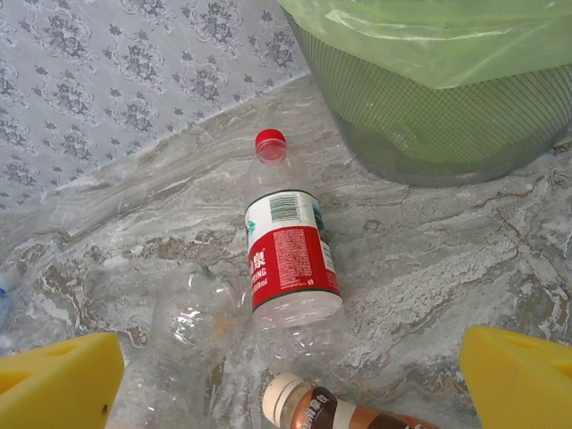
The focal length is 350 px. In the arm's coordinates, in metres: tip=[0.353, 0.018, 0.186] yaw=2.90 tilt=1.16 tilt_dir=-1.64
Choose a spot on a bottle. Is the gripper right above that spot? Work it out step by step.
Bottle: at (300, 325)
Spot straight below the gripper: (381, 419)
Gap right in the image ≈ -0.043 m
Gap up in the image ≈ 0.058 m
Image right, in the arm's axes = (cos(yaw), sin(yaw)) = (cos(2.90), sin(2.90)) = (-0.971, 0.239)
Image up, in the arm's axes = (-sin(yaw), cos(yaw)) = (-0.239, -0.971)
Move = gap right × image right + gap up × image up = -0.043 × (-0.971, 0.239) + 0.058 × (-0.239, -0.971) = (0.028, -0.067) m
Target = tip + move = (0.353, 0.018) + (0.028, -0.067) = (0.381, -0.049) m
Distance to move = √(0.028² + (-0.067)²) = 0.073 m
Lined up (within 0.02 m)? 0.073 ≥ 0.02, so no
